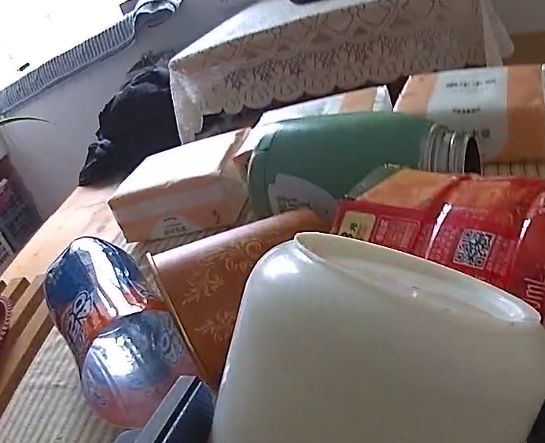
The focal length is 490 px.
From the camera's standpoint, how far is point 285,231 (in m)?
0.233

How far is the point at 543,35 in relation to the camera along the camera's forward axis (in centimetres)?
134.4

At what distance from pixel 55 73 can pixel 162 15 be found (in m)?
0.692

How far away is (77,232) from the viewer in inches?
51.54

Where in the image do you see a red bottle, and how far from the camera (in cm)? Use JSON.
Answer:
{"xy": [490, 227], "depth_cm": 14.0}

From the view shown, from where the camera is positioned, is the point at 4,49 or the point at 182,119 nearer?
the point at 182,119

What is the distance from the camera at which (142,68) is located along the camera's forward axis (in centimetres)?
176.5

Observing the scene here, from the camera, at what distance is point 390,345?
7.6 centimetres

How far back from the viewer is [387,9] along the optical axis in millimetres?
882

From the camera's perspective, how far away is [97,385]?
208 millimetres

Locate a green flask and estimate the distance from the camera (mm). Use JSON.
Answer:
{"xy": [348, 164], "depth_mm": 249}

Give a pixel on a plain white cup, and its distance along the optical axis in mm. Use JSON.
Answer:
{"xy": [364, 439], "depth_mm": 76}

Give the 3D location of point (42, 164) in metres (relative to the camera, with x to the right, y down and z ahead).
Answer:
(-1.258, -0.313, 2.402)

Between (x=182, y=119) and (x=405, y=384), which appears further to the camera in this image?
(x=182, y=119)

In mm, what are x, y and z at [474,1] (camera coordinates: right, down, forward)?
(371, -437, 811)

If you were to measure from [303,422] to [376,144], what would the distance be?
0.618 ft

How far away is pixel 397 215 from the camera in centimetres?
17.2

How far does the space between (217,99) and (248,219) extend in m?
0.822

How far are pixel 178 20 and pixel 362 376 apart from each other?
188.3 centimetres
